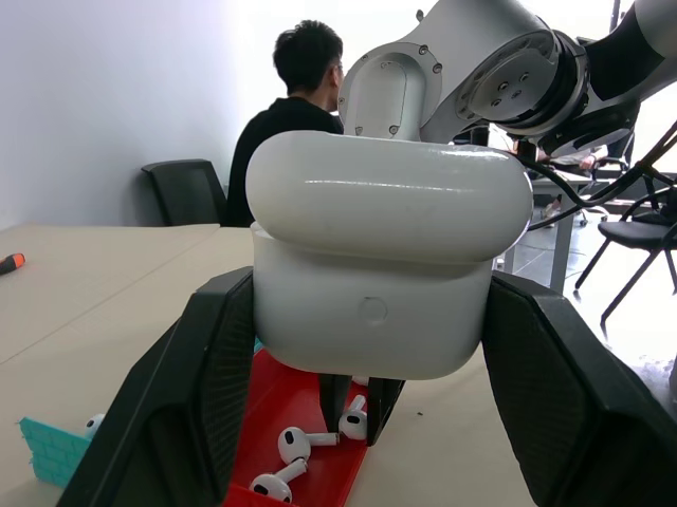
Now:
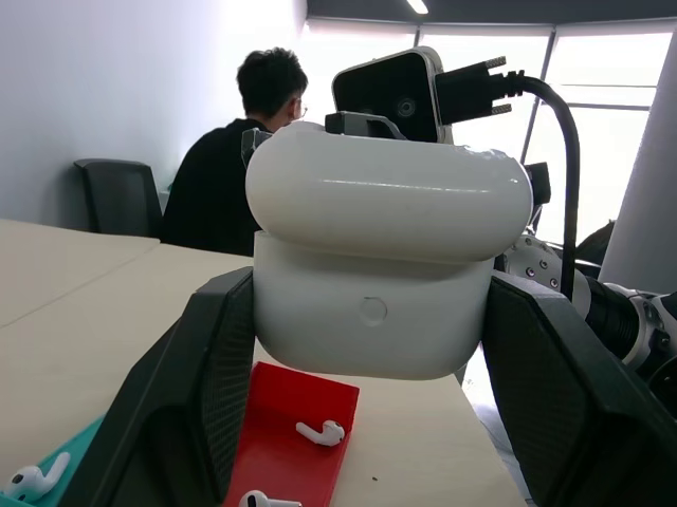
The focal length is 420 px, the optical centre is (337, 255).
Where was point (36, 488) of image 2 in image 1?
hidden
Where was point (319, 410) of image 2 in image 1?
hidden
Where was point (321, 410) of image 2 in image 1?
hidden
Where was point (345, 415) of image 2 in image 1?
hidden
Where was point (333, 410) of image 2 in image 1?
hidden
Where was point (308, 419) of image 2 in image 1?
hidden
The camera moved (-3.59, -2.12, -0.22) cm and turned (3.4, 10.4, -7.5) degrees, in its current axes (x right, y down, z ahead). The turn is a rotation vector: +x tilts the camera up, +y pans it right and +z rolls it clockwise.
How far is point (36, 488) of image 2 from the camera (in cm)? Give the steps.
In image 1: hidden, so can't triangulate
Depth by eye ≈ 19.3 cm
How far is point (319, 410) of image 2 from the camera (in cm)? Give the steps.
In image 1: hidden, so can't triangulate
Depth by eye ≈ 28.9 cm
